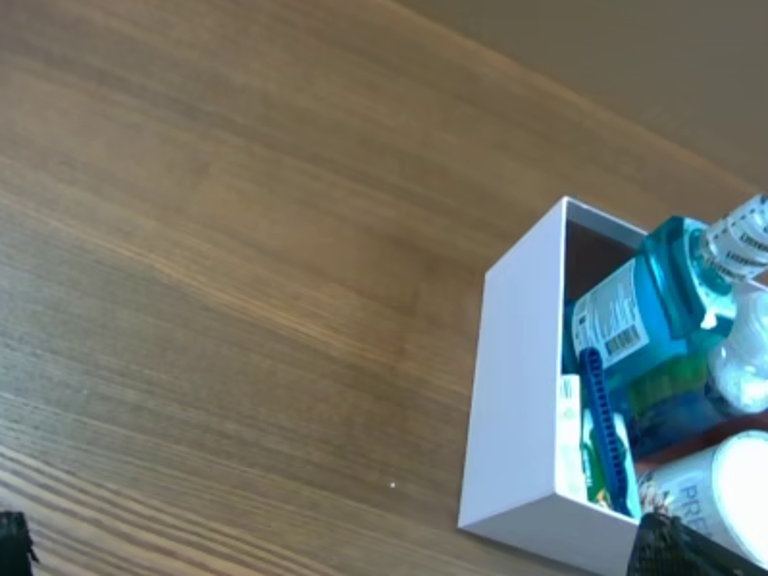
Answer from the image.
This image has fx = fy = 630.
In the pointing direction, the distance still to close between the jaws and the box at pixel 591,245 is 12.6 inches.
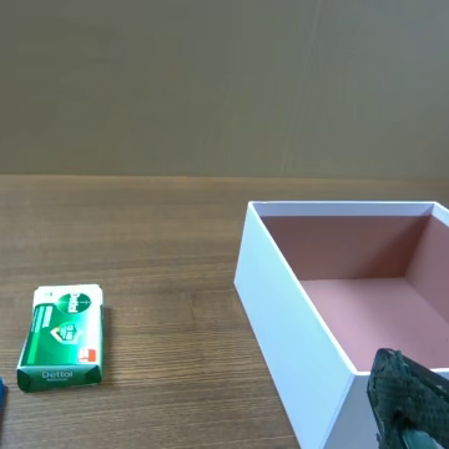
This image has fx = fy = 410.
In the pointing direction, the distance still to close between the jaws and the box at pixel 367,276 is 11.4 inches.
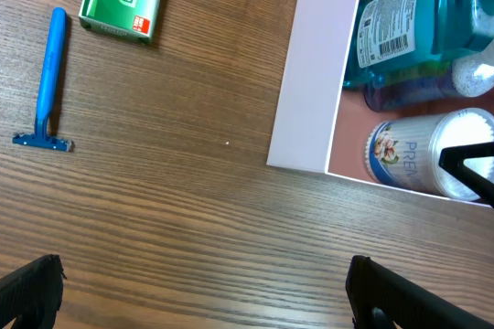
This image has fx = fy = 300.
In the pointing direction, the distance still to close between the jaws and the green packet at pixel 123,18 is 7.4 inches.
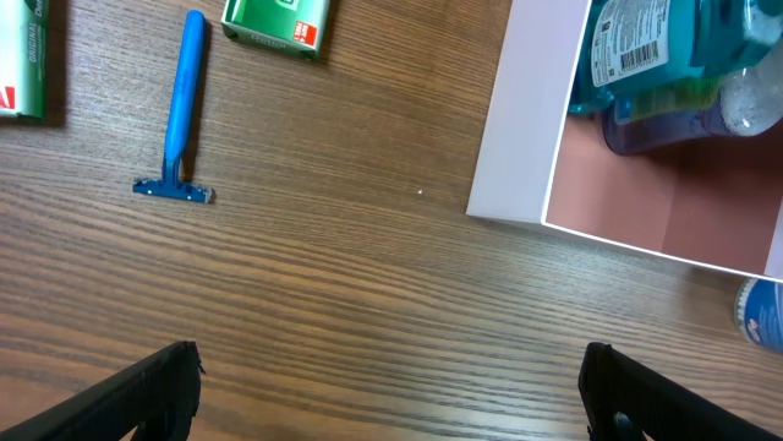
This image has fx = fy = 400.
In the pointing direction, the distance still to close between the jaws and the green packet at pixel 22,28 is 6.2 inches.
